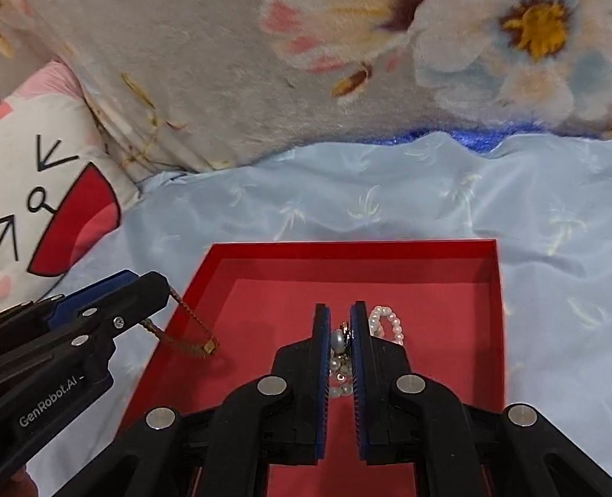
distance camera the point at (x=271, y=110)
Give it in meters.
0.406

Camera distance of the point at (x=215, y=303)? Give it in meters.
0.320

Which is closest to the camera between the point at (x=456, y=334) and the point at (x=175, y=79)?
point at (x=456, y=334)

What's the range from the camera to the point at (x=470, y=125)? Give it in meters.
0.342

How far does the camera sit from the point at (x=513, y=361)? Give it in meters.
0.206

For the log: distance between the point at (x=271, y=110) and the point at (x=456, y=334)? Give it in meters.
0.320

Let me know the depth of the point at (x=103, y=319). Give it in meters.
0.124

